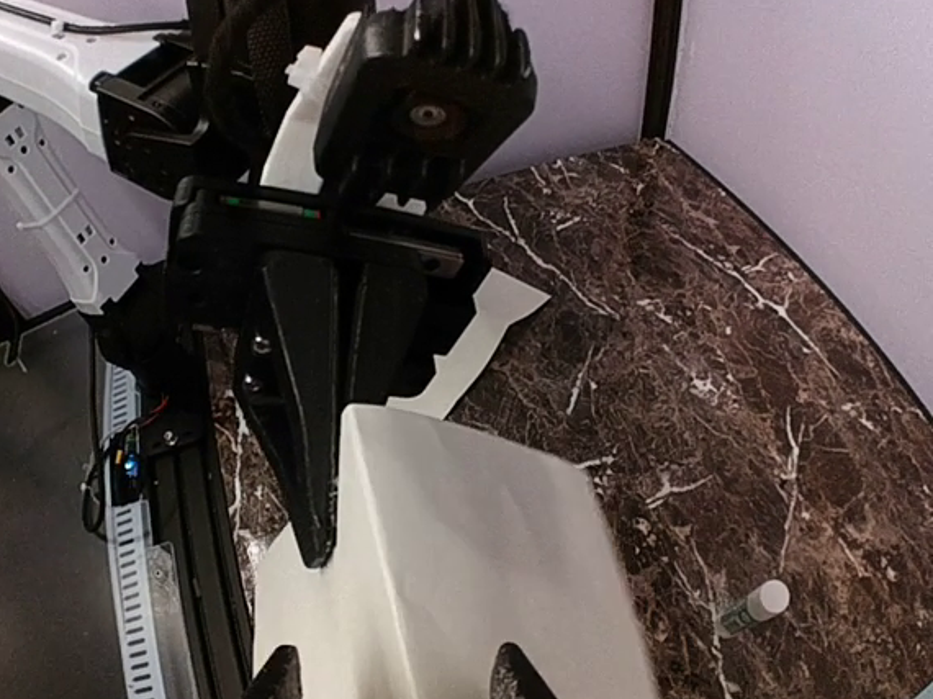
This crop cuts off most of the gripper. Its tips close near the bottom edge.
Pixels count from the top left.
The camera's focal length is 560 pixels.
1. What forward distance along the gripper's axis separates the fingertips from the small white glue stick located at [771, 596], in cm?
14.2 centimetres.
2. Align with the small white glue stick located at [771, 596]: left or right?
Right.
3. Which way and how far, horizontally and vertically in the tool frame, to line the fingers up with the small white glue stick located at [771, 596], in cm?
Right: 24.5 centimetres, down: 16.3 centimetres.
